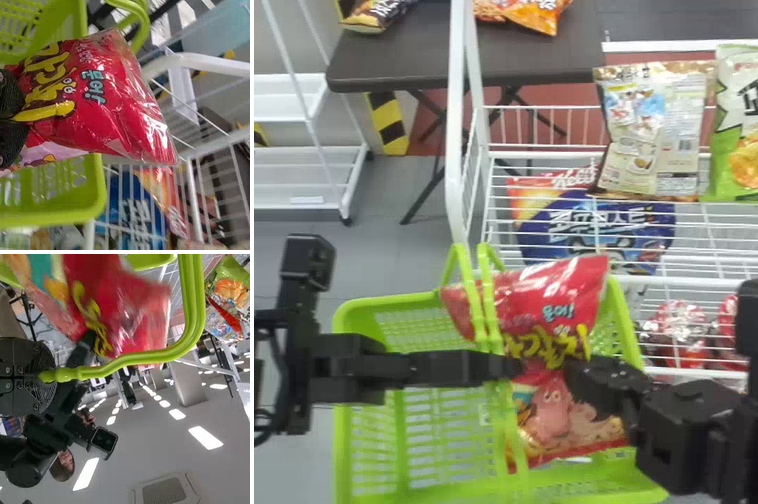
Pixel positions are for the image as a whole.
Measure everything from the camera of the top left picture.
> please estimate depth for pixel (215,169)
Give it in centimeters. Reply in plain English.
The camera sees pixel (215,169) at a depth of 112.9 centimeters.
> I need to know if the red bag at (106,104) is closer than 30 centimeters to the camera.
yes
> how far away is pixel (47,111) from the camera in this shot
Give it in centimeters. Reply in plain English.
The camera sees pixel (47,111) at a depth of 19.0 centimeters.
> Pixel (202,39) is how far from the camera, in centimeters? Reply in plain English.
Pixel (202,39) is at a depth of 216.3 centimeters.
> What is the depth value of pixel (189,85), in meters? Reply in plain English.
The depth of pixel (189,85) is 1.946 meters.
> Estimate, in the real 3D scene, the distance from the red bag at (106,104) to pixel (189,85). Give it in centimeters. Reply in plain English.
A string stretched from the red bag at (106,104) to pixel (189,85) would measure 182.9 centimeters.
